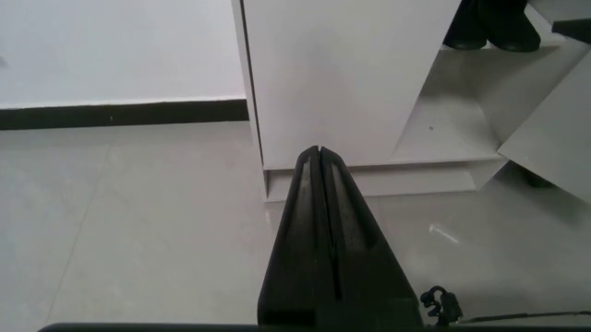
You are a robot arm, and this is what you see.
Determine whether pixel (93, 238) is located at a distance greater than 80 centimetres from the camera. no
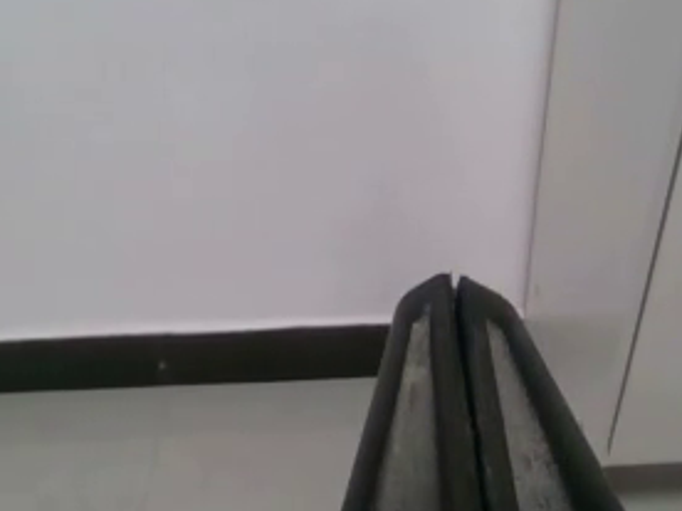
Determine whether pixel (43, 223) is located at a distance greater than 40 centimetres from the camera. yes
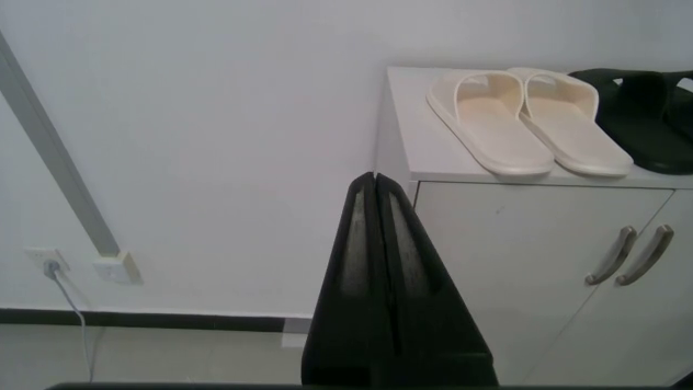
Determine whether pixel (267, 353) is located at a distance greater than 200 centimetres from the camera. no
